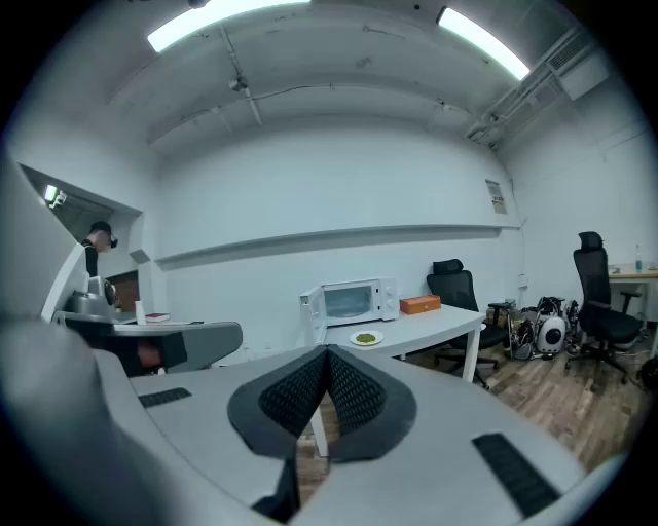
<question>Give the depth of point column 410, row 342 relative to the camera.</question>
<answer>I'd say 1.9 feet.</answer>
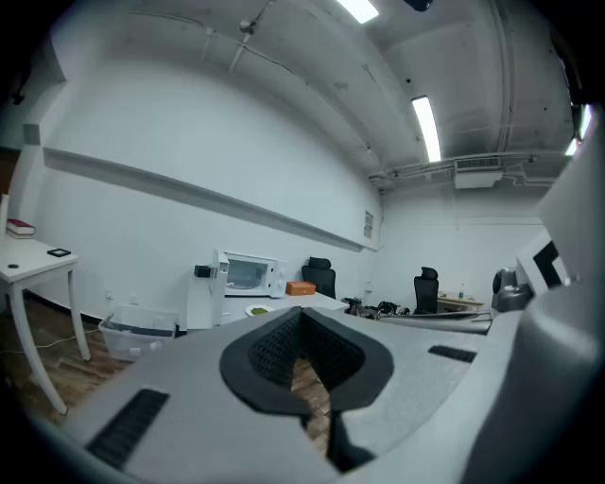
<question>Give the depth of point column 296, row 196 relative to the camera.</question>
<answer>I'd say 5.6 feet.</answer>
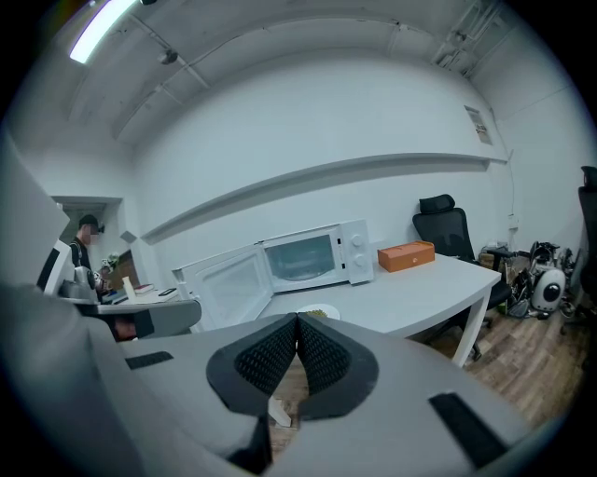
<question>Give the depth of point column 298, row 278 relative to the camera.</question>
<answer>I'd say 2.1 feet.</answer>
